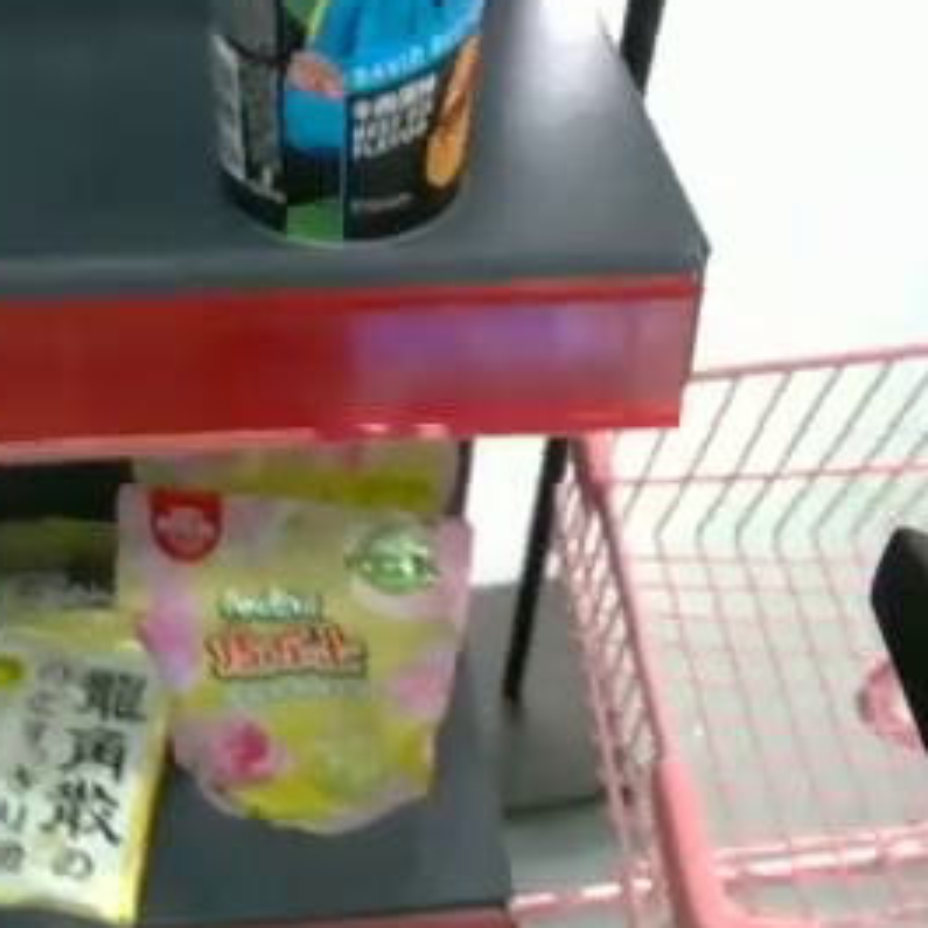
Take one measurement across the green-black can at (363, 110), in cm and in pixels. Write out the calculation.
Physical size ≈ 5.9 cm
Endpoints: (222, 110), (471, 110)
Apparent size = 471 − 222 = 249 px
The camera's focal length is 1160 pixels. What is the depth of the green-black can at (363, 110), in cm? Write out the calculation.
Depth = focal length × physical size / apparent size = 1160 × 5.9 / 249 = 27.5 cm
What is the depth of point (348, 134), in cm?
26.2
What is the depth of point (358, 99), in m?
0.256
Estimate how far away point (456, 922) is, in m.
0.632
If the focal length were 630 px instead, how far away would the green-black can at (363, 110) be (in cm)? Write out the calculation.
Depth = focal length × physical size / apparent size = 630 × 5.9 / 249 = 14.9 cm
